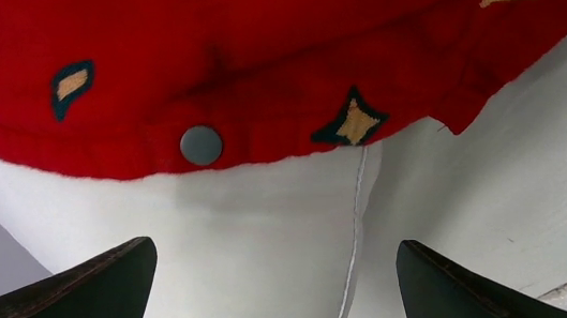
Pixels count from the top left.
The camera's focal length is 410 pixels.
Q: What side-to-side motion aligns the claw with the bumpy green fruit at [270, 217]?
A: I don't see any bumpy green fruit in this image.
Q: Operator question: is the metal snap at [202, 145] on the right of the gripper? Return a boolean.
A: false
